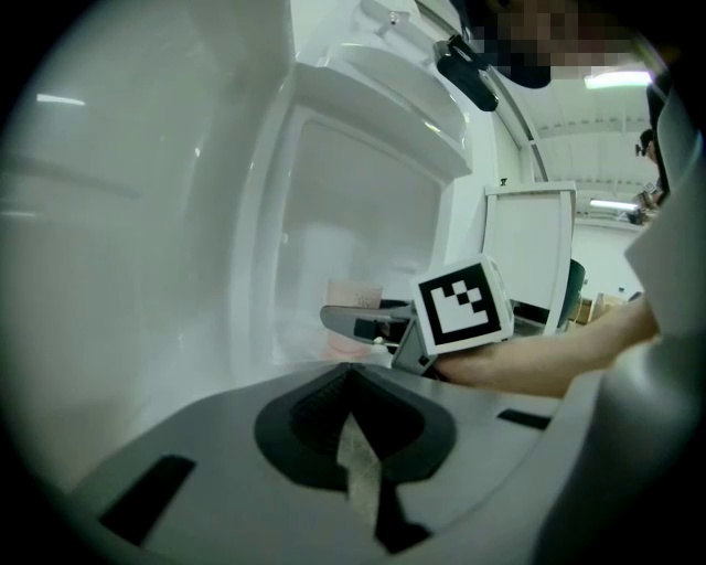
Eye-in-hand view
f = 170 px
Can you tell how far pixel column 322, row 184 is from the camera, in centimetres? 29
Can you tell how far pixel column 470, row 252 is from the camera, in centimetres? 76
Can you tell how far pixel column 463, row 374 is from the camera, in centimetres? 11
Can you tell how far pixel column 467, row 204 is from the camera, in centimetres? 68
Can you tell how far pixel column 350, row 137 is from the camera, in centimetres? 17
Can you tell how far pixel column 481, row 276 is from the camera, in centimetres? 10
